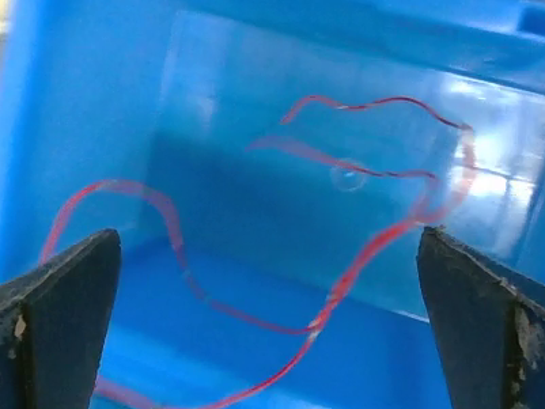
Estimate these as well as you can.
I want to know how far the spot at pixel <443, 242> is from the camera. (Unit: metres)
0.133 m
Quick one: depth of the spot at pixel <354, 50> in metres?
0.261 m
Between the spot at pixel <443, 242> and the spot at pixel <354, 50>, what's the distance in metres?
0.155 m
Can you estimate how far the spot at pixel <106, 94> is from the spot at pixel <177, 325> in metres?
0.107 m
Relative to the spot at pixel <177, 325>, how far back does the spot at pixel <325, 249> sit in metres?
0.075 m
